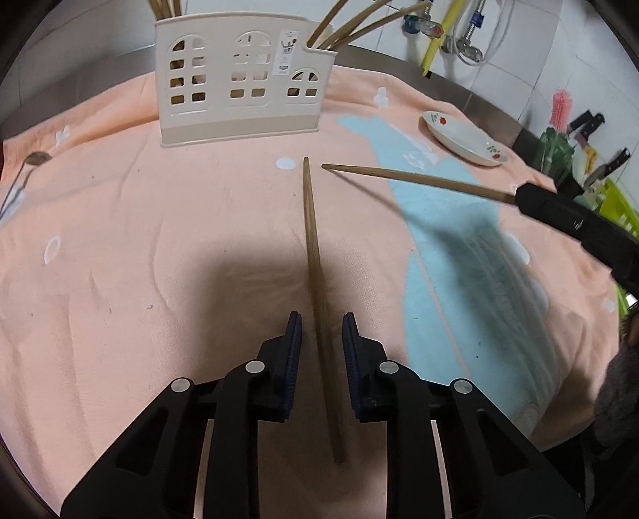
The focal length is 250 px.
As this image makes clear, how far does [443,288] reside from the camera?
164mm

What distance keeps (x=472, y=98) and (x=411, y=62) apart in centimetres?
21.5

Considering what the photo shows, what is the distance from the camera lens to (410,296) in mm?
153

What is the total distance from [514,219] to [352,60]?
1.170 ft

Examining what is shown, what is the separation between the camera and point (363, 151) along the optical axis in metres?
0.27

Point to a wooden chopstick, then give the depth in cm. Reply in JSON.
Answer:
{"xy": [316, 256], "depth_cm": 15.4}

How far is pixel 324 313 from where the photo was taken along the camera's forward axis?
5.21 inches

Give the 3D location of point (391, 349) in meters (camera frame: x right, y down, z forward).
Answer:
(0.039, 0.051, 0.128)

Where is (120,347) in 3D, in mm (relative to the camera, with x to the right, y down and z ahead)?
(-108, 48, 92)

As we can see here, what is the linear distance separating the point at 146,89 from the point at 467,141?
569 mm

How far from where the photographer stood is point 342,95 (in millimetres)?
353

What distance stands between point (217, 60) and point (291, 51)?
7.2 centimetres

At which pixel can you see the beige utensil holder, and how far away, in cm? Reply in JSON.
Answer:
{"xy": [244, 80], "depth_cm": 18.5}

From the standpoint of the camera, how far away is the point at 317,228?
0.17m

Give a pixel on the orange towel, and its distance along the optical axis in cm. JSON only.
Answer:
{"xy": [160, 240], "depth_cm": 13.8}

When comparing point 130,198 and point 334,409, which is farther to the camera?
point 130,198

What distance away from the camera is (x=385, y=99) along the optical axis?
0.38 meters

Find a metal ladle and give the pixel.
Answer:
(37,158)

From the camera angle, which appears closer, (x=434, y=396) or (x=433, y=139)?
(x=434, y=396)

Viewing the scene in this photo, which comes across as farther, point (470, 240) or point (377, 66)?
point (377, 66)

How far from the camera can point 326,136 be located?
274 mm
